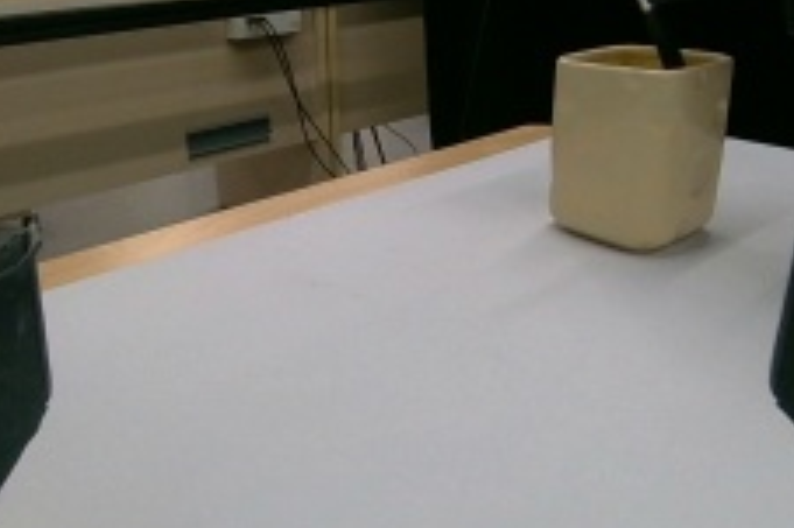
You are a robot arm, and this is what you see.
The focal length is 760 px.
[INFO] the cup grip opening: 4 inches
[INFO] the cup depth: 17 inches
